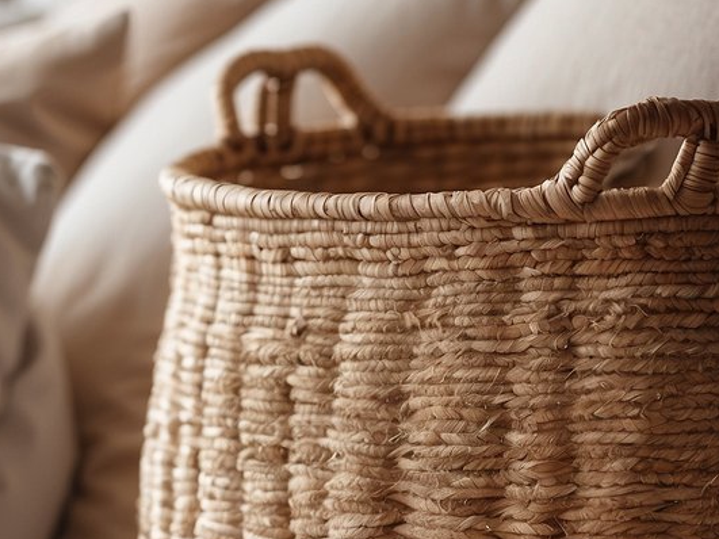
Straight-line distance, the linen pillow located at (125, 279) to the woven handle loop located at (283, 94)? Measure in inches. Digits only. 7
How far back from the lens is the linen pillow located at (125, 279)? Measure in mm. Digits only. 1572
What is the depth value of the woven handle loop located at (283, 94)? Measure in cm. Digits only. 144
